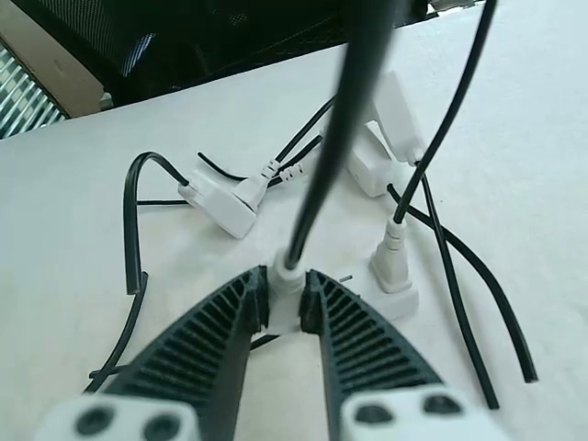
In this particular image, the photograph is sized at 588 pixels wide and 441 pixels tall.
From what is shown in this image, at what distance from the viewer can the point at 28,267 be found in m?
0.309

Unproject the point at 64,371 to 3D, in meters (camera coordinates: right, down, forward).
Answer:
(-0.140, 0.089, 0.245)

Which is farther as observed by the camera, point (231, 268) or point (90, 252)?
point (90, 252)

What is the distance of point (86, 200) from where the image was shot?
1.130 ft

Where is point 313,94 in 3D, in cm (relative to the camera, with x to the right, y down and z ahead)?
(1.0, -11.1, 36.3)

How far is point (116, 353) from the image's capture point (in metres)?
0.240

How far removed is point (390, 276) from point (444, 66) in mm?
220

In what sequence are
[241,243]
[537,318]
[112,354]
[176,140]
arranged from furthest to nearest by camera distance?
[176,140] → [241,243] → [112,354] → [537,318]

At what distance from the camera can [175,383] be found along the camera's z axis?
8.6 centimetres

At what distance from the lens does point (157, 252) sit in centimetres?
28.9

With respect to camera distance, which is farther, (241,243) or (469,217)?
(241,243)

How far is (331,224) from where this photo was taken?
0.267m

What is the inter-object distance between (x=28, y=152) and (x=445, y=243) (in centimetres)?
40.9

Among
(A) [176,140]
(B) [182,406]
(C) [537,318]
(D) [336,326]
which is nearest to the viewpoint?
(B) [182,406]

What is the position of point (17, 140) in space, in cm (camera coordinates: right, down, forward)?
(-30.2, -8.6, 44.0)

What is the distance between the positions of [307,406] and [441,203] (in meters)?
0.142

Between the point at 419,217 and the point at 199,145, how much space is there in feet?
0.665

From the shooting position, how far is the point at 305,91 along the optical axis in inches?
14.53

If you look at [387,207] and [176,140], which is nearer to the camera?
[387,207]

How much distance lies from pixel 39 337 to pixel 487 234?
0.928ft

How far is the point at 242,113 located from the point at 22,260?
210 millimetres

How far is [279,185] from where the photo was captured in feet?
0.992

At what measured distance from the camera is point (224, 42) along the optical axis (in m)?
0.692
